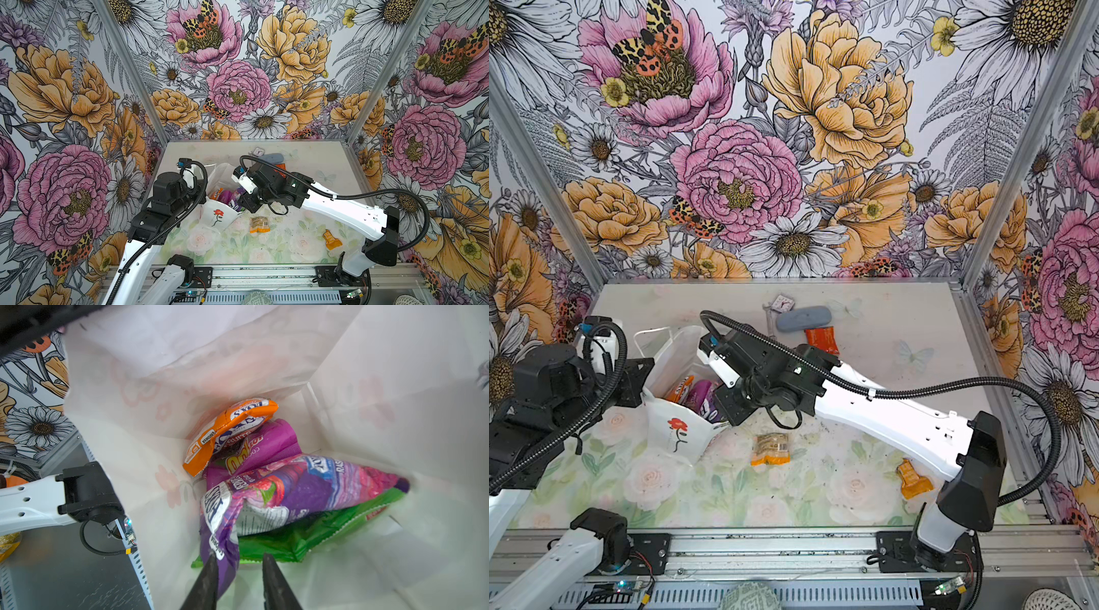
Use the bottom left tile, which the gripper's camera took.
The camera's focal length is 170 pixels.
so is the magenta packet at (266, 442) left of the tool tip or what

No

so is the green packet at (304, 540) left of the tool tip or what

No

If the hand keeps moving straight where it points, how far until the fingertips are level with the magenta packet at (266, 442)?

11.7 cm

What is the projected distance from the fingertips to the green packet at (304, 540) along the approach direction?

2.8 cm

